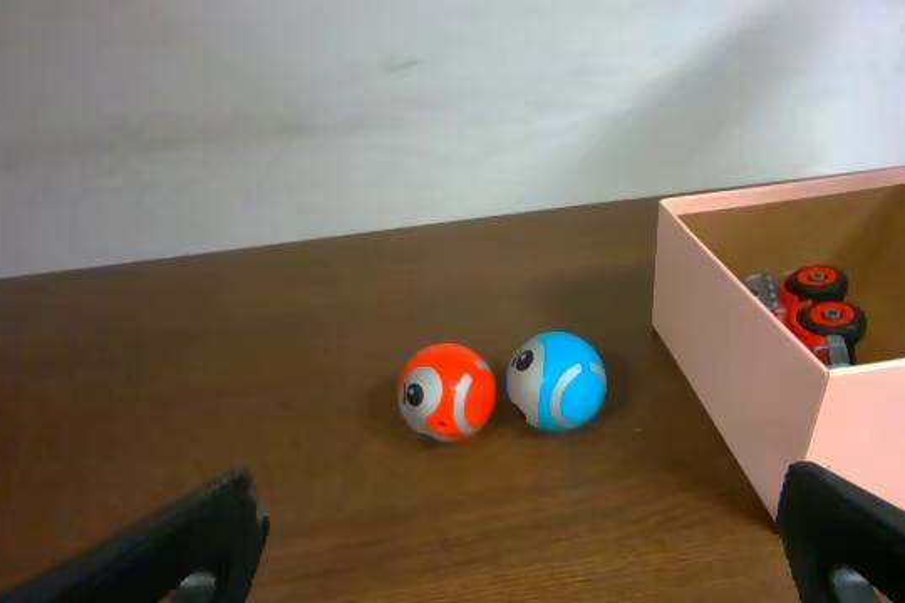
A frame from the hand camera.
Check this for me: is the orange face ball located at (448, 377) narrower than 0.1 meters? Yes.
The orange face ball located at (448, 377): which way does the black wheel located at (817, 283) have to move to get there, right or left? left
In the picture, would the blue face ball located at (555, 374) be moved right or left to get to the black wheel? right
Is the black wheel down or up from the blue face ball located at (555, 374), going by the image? up
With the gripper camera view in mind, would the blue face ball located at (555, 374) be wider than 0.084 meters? No.
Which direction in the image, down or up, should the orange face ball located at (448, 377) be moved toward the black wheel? up
